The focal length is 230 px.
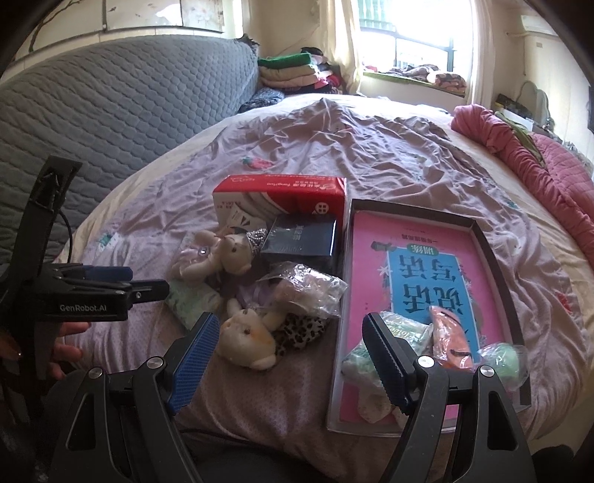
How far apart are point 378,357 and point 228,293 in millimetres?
189

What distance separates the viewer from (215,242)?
0.818 feet

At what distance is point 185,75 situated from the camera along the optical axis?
70.9cm

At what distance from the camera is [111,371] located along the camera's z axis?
0.183m

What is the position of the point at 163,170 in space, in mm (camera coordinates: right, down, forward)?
(-370, -239, 550)

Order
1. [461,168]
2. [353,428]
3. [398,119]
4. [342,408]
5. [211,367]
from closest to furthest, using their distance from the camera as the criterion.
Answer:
[353,428], [342,408], [211,367], [461,168], [398,119]

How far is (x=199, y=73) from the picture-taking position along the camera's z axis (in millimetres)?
791

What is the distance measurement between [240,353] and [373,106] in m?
1.362

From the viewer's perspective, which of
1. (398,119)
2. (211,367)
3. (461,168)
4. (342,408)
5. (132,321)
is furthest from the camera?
(398,119)

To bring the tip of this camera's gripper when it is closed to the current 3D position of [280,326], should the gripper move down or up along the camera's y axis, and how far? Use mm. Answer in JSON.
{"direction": "down", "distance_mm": 30}

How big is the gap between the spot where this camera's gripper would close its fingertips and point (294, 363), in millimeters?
94

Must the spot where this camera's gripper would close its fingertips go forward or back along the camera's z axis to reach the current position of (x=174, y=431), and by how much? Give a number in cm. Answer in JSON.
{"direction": "back", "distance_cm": 8.4}

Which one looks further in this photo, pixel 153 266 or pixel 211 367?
pixel 153 266

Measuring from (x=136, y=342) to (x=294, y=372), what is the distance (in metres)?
0.184

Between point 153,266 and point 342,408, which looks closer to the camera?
point 342,408

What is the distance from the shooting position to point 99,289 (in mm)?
111

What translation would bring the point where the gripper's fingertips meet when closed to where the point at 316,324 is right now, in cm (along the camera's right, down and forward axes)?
(2.2, 3.2, 8.7)

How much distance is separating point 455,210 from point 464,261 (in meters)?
0.148

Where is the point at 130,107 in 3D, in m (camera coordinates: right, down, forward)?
(-0.542, -0.489, 0.499)

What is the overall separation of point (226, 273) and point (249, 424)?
0.532 ft

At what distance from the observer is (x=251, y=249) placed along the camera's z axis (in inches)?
9.28

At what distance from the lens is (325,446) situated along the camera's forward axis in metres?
0.144

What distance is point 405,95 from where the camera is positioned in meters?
2.047

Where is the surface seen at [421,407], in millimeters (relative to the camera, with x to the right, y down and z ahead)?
(41, 48, 52)

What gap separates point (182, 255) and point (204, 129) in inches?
36.57

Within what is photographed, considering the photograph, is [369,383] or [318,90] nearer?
[369,383]

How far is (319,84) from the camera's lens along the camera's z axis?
1473 millimetres
